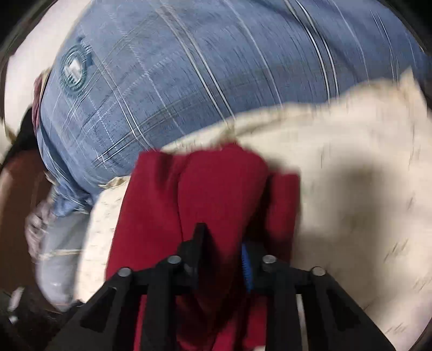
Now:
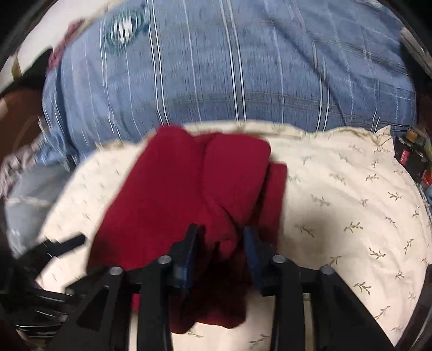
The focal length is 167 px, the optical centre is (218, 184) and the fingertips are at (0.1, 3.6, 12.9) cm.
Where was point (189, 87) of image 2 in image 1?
[155, 102]
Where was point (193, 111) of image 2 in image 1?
[172, 128]
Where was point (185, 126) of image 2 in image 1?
[164, 149]
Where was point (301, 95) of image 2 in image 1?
[292, 60]
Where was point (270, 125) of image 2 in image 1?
[265, 112]
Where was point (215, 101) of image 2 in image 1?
[190, 108]
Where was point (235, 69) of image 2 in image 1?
[196, 60]
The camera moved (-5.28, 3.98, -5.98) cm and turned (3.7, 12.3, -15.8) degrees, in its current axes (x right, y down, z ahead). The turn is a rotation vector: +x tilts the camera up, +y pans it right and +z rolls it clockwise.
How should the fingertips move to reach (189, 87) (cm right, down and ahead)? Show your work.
Same point in image 1: (155, 102)
Lens distortion: large, but it has little effect on this depth
Without the rotation = (155, 102) rotated by (-3.7, -12.3, 15.8) degrees = (139, 88)
Parallax in x = 139 - 189 = -50 px
Pixels from centre = 139 - 218 = -79 px
Depth = (focal length · move right - pixels from centre · move ahead) / parallax = (167 · (-5.28) - (-79) · (-5.98)) / (-50) = (-881.76 - 472.42) / (-50) = -1354.18 / (-50) = 27.1 cm
Right of the camera ≈ -5.5 cm
Down from the camera ≈ -18.2 cm
From the fingertips = (right, down, depth) - fingertips = (-5.5, -18.2, 27.1) - (0.1, 3.6, 12.9) = (-5.6, -21.8, 14.2) cm
Would closing now pinch that exact spot? no
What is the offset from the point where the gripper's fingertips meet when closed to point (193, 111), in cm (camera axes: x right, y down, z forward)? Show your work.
Same point in image 1: (172, 128)
Lens distortion: small
Without the rotation = (172, 128) rotated by (-3.7, -12.3, 15.8) degrees = (150, 120)
Parallax in x = 150 - 193 = -43 px
Pixels from centre = 150 - 218 = -68 px
Depth = (focal length · move right - pixels from centre · move ahead) / parallax = (167 · (-5.28) - (-68) · (-5.98)) / (-43) = (-881.76 - 406.64) / (-43) = -1288.4 / (-43) = 30.0 cm
Right of the camera ≈ -4.9 cm
Down from the camera ≈ -14.1 cm
From the fingertips = (right, down, depth) - fingertips = (-4.9, -14.1, 30.0) - (0.1, 3.6, 12.9) = (-5.0, -17.7, 17.1) cm
Would closing now pinch that exact spot? no
